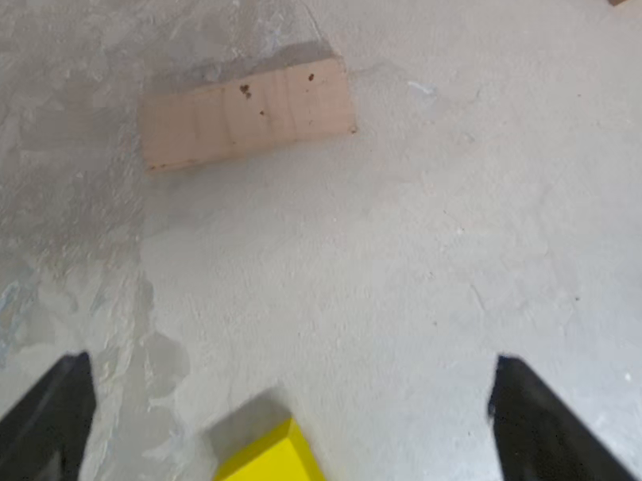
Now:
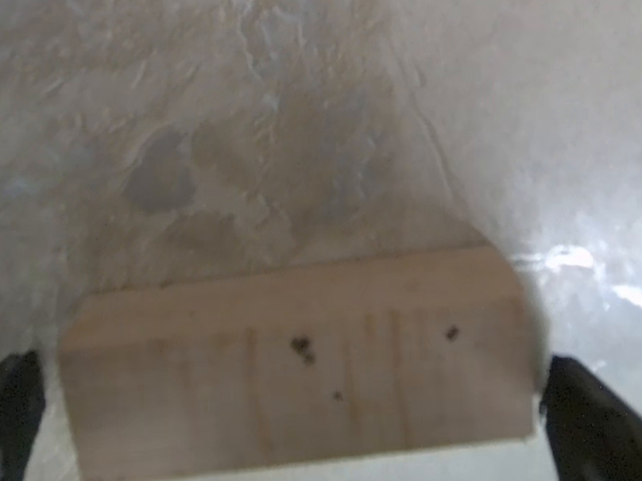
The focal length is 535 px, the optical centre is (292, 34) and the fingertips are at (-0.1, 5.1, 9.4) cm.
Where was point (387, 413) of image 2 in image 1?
[285, 120]
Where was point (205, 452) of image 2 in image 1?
[203, 148]
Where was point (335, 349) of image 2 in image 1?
[259, 89]
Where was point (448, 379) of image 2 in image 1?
[311, 101]
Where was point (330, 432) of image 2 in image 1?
[259, 132]
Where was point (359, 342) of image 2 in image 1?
[270, 85]
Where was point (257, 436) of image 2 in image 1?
[226, 137]
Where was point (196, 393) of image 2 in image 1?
[198, 117]
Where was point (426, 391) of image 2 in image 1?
[302, 108]
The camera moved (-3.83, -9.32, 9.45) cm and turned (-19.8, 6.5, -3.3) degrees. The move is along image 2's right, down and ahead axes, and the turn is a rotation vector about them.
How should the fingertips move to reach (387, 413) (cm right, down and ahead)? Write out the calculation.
In image 1: (285, 120)
Lens distortion: small
Without the rotation = (285, 120) rotated by (19.8, -6.5, 3.3) degrees = (224, -69)
Disparity in y = -69 - 413 = -482 px
Pixels from centre = -69 - 34 = -103 px
Depth = (focal length · move down - pixels from centre · move ahead) / disparity = (535 · (-9.32) - (-103) · 9.45) / (-482) = (-4986.2 - (-973.35)) / (-482) = -4012.85 / (-482) = 8.3 cm
Right of the camera ≈ 1.5 cm
Down from the camera ≈ 5.6 cm
From the fingertips = (right, down, depth) - fingertips = (1.5, 5.6, 8.3) - (-0.1, 5.1, 9.4) = (1.6, 0.5, -1.1) cm
Would closing now pinch that exact spot? yes
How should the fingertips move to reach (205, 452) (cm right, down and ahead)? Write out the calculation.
In image 1: (203, 148)
Lens distortion: small
Without the rotation = (203, 148) rotated by (19.8, -6.5, 3.3) degrees = (139, -46)
Disparity in y = -46 - 452 = -498 px
Pixels from centre = -46 - 34 = -80 px
Depth = (focal length · move down - pixels from centre · move ahead) / disparity = (535 · (-9.32) - (-80) · 9.45) / (-498) = (-4986.2 - (-756)) / (-498) = -4230.2 / (-498) = 8.5 cm
Right of the camera ≈ -1.4 cm
Down from the camera ≈ 6.2 cm
From the fingertips = (right, down, depth) - fingertips = (-1.4, 6.2, 8.5) - (-0.1, 5.1, 9.4) = (-1.3, 1.1, -0.9) cm
Would closing now pinch that exact spot? yes
